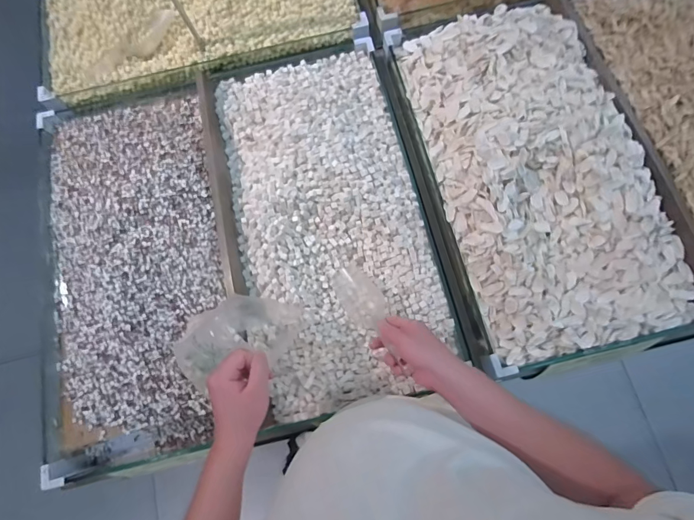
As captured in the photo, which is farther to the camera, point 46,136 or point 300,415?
point 46,136

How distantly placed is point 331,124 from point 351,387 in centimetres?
50.5

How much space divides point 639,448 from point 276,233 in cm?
161.3

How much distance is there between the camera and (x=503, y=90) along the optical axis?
28.85 inches

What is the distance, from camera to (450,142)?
76.2 cm

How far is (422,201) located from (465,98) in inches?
8.55

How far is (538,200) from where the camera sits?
0.73 metres

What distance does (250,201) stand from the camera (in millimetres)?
738

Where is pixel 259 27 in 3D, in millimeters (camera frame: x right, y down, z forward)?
(-207, -552, 897)

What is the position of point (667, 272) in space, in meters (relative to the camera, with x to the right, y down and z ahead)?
(0.565, 0.022, 0.665)

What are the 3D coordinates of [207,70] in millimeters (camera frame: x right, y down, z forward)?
(-322, -440, 874)

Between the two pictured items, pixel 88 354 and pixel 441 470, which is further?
pixel 88 354

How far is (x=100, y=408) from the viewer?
68.6 cm

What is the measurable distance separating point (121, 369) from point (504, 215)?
0.74m

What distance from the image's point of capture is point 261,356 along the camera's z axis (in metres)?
0.50

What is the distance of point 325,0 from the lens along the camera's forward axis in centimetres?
91.4

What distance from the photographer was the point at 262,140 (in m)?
0.77

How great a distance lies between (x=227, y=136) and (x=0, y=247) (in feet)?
5.05

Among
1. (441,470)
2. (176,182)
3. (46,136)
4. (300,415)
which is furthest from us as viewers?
(46,136)

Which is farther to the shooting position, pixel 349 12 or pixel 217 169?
pixel 349 12

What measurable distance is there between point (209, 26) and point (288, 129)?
37.7cm

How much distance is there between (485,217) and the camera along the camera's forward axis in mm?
682

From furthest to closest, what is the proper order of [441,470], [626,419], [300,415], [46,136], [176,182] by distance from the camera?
1. [626,419]
2. [46,136]
3. [176,182]
4. [300,415]
5. [441,470]
